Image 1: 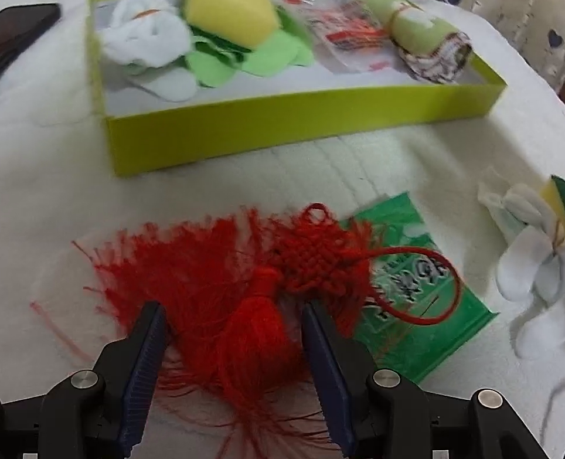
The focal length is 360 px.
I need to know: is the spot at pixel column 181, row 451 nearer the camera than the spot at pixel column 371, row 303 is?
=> yes
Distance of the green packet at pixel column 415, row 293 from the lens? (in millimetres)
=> 140 mm
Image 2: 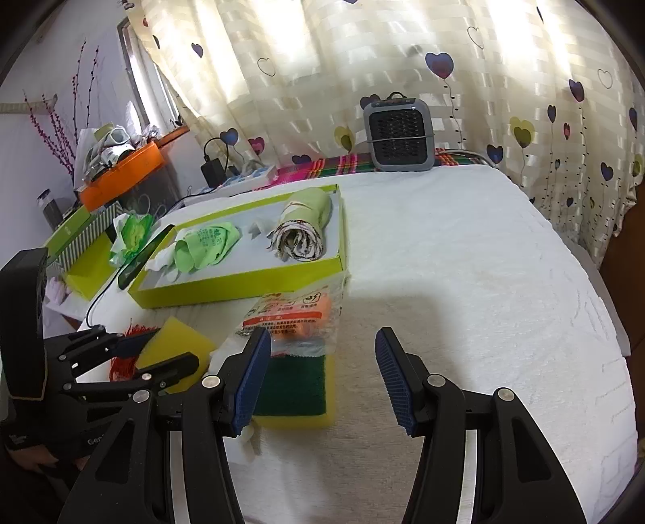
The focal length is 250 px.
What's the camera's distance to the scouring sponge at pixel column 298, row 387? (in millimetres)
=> 132 mm
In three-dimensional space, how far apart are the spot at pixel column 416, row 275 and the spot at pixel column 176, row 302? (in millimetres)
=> 260 mm
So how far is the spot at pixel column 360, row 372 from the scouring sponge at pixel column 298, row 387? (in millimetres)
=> 48 mm
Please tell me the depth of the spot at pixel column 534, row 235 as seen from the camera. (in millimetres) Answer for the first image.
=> 152 mm
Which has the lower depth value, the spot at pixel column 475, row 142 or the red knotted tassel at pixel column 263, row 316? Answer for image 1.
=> the red knotted tassel at pixel column 263, row 316
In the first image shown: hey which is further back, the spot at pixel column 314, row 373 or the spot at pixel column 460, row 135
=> the spot at pixel column 460, row 135
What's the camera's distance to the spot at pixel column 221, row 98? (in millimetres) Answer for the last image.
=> 457 mm
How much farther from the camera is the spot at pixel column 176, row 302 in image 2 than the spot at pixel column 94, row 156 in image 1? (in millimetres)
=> 101 mm
